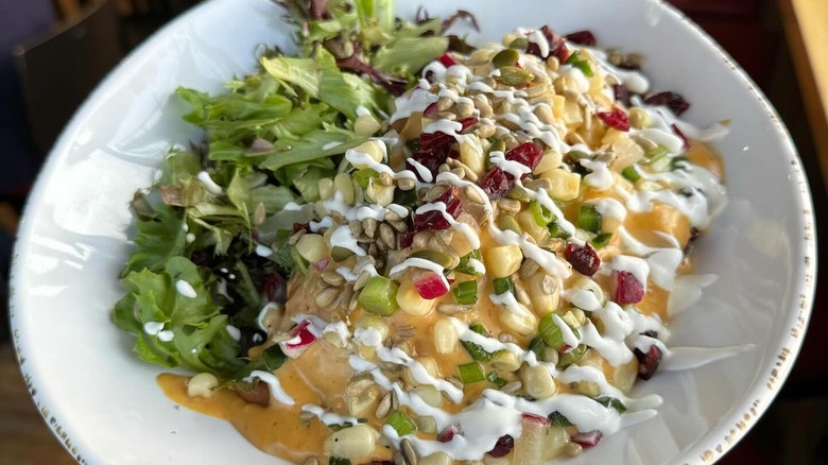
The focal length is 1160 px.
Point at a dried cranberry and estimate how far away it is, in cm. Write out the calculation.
Location: (437, 214)
Opposite edges: (417, 230), (459, 194)
Apparent span = sqrt((459 - 417)^2 + (230 - 194)^2) = 55 px
Real span: about 1.5 cm
Distance = focal length * real span / apparent span = 1160 * 1.5 / 55 = 31.6 cm
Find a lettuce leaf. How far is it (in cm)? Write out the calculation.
Location: (178, 320)
Opposite edges: (127, 275), (235, 372)
Apparent span = sqrt((235 - 127)^2 + (372 - 275)^2) = 145 px
Real span: about 4.3 cm
Distance = focal length * real span / apparent span = 1160 * 4.3 / 145 = 34.4 cm
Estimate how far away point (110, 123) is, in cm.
36.9
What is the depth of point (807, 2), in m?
0.444
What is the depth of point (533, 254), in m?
0.323
